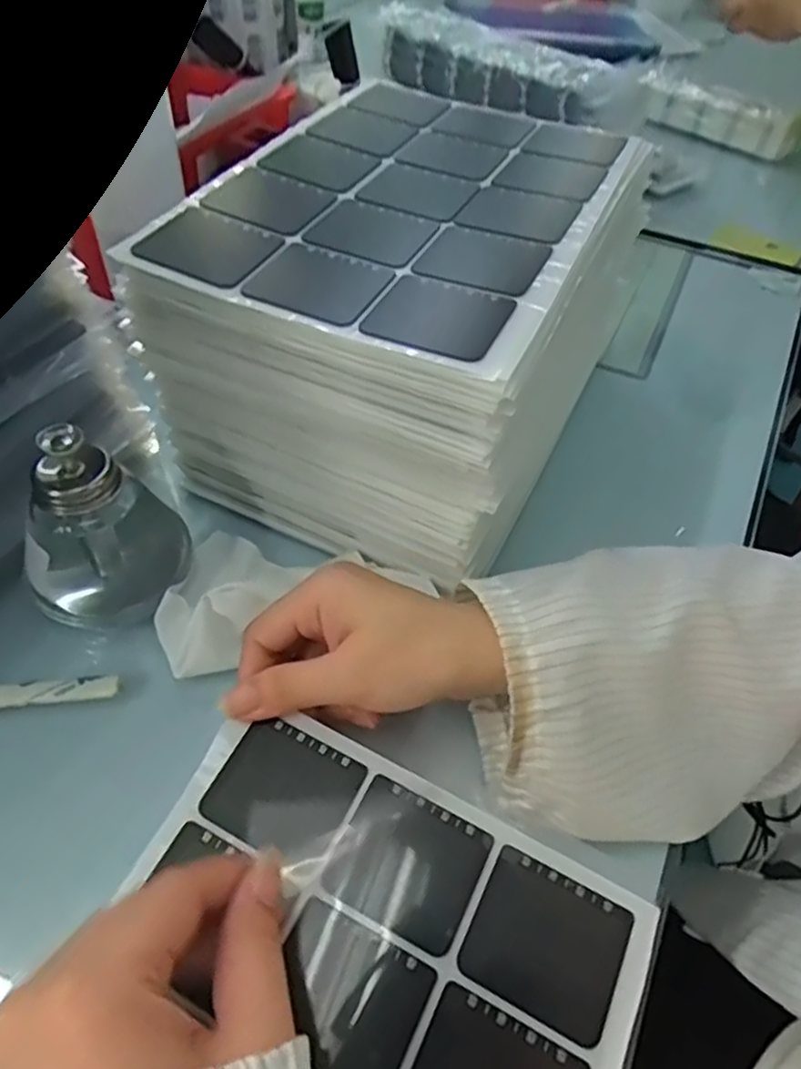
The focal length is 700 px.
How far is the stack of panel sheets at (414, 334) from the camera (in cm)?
42.8
